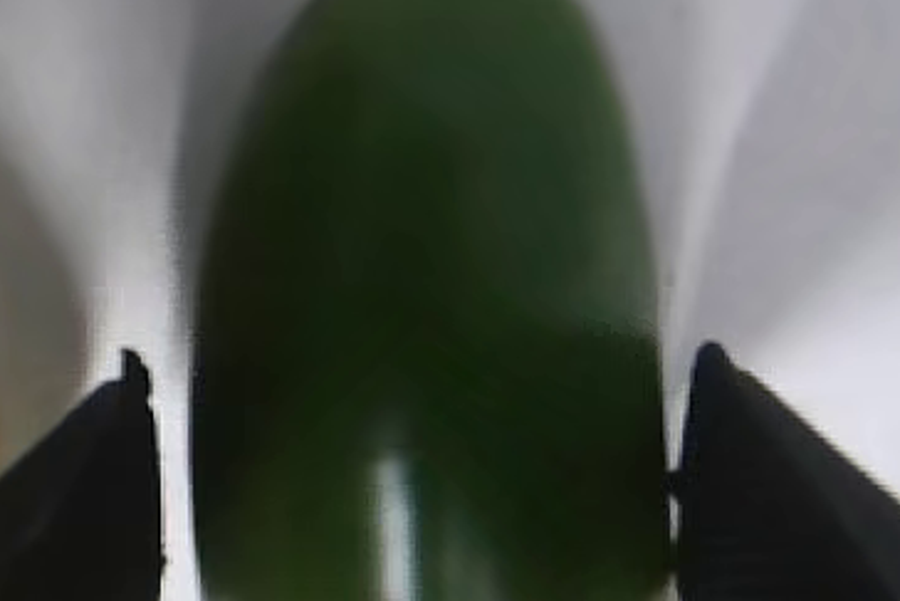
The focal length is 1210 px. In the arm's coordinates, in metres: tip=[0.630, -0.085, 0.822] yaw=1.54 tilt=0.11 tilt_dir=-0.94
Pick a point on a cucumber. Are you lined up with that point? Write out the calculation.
Cucumber: pixel (426, 270)
Where the gripper would land: (416, 457)
Error right in the image ≈ 0.001 m
Error up in the image ≈ 0.023 m
Image right, in the arm's axes = (cos(yaw), sin(yaw)) = (cos(1.54), sin(1.54)) = (0.031, 1.000)
Image up, in the arm's axes = (-sin(yaw), cos(yaw)) = (-1.000, 0.031)
Move = error right * image right + error up * image up = 0.001 * (0.031, 1.000) + 0.023 * (-1.000, 0.031) = (-0.023, 0.002) m
New position = tip + move = (0.630, -0.085) + (-0.023, 0.002) = (0.607, -0.083) m
Length of the move = sqrt((-0.023)^2 + 0.002^2) = 0.023 m
Lined up (within 0.02 m)? 0.023 >= 0.02, so no
